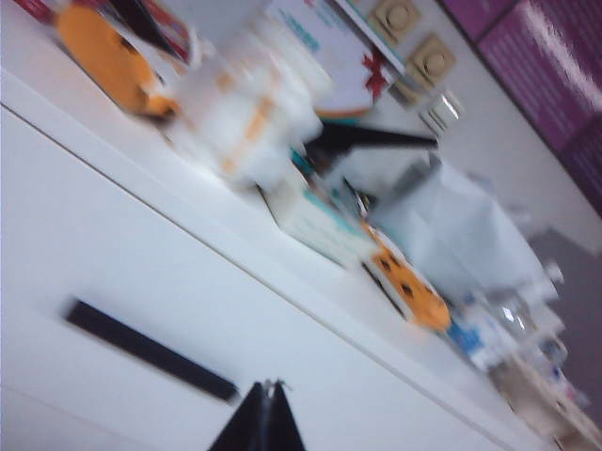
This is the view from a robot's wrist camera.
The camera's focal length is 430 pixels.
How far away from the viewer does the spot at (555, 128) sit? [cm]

105.9

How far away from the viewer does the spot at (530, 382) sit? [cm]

53.2

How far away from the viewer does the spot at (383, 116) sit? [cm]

98.1

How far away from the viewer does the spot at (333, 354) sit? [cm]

35.7

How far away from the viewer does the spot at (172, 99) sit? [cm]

32.0

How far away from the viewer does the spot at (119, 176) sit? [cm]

26.7

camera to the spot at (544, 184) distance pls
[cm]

112.2

